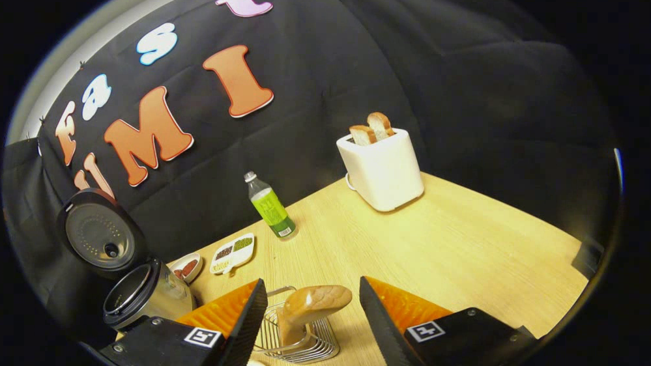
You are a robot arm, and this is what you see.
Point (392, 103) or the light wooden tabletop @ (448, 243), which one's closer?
The light wooden tabletop @ (448, 243).
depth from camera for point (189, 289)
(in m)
0.354 metres.
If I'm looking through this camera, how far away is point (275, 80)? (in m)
0.604 metres.
